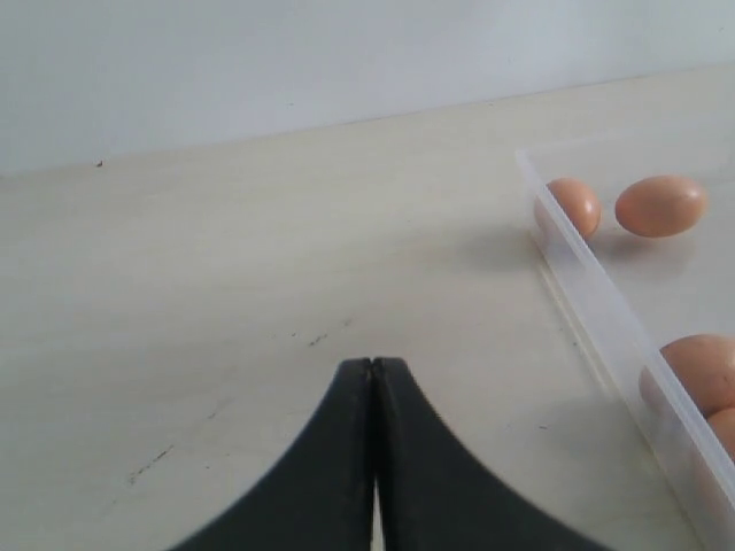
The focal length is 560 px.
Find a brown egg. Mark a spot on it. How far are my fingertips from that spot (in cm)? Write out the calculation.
Where the fingertips would meet: pixel (373, 400), depth ~ 12.0 cm
Brown egg: pixel (662, 206), depth ~ 37.9 cm
Forward = object depth - fingertip depth = 37.9 - 12.0 = 25.9 cm
Right of the fingertips ~ 19.6 cm
Down from the fingertips ~ -6.1 cm
Total distance = sqrt(forward**2 + right**2 + down**2) = sqrt(25.9**2 + 19.6**2 + (-6.1)**2) = 33.0 cm
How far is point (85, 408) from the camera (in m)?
0.345
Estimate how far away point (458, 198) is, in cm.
49.5
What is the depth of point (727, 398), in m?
0.263
